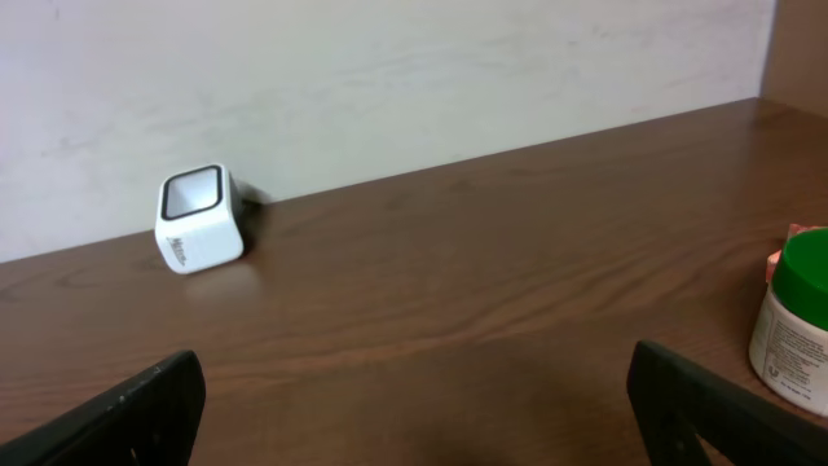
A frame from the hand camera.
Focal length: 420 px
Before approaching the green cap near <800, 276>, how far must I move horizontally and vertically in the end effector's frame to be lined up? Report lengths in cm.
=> 19.9 cm right, 3.8 cm down
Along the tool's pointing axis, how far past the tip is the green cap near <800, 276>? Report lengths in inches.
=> 4.5 in
